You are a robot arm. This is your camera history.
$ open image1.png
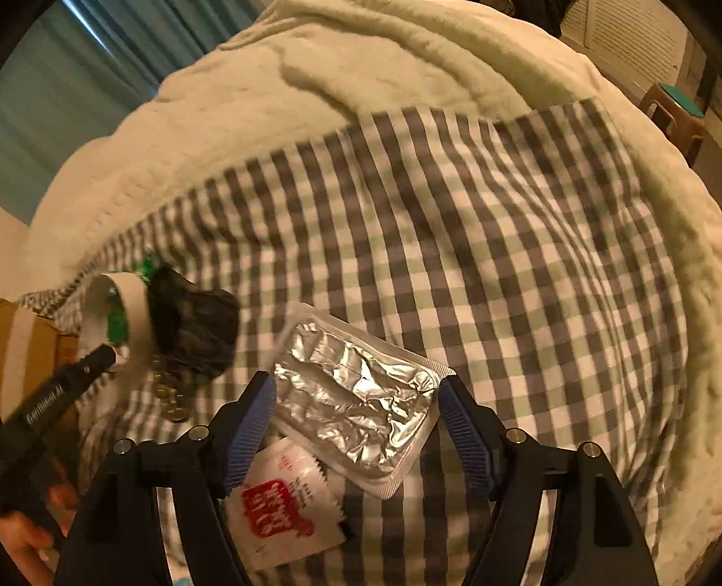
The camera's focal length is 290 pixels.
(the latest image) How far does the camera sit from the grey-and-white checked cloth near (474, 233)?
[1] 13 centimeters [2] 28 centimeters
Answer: 1
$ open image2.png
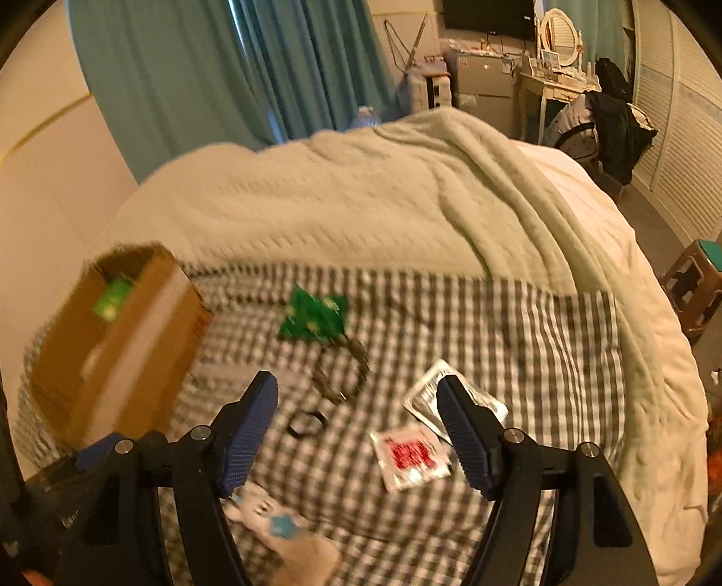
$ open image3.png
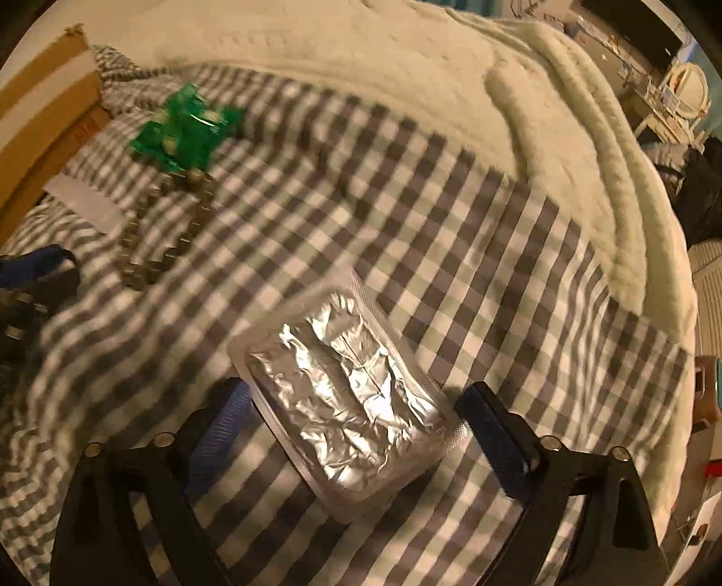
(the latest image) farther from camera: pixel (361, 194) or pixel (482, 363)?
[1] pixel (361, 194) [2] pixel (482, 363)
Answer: 1
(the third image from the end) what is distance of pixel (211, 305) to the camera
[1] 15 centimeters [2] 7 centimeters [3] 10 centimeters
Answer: 1
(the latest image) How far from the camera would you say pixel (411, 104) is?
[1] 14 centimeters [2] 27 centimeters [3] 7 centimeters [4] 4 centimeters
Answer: 1
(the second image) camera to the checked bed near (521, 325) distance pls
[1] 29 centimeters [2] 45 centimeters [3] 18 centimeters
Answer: 1
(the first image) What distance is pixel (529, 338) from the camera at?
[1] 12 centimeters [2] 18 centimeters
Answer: 1
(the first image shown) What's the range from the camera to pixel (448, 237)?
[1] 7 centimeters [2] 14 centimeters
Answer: 2
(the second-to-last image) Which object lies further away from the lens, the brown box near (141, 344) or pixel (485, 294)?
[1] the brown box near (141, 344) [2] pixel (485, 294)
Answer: 2
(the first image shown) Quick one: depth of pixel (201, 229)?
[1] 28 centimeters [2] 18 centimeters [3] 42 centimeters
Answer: 2
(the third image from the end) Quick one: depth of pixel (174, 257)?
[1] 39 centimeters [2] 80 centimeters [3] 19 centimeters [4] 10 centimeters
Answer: 3
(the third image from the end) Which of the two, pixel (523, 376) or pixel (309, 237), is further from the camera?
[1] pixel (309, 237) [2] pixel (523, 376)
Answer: 1
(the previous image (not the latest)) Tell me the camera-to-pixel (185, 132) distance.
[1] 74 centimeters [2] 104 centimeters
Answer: 2
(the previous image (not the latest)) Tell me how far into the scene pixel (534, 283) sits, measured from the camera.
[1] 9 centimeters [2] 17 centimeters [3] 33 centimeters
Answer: 3
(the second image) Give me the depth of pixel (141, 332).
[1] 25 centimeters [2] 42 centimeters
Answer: 1
